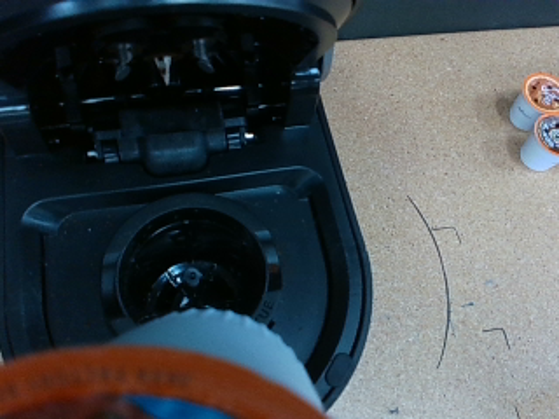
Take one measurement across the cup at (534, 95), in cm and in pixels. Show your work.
Real span ~ 4.9 cm
Edge pixels: (534, 74), (534, 121)
Apparent span = 121 - 74 = 47 px
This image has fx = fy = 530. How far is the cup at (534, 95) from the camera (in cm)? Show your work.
Distance from the camera = focal length * real span / apparent span = 530 * 4.9 / 47 = 55.3 cm
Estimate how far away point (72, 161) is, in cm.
18.6
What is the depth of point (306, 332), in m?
0.181
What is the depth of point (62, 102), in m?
0.186
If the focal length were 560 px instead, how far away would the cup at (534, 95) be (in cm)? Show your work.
Distance from the camera = focal length * real span / apparent span = 560 * 4.9 / 47 = 58.4 cm
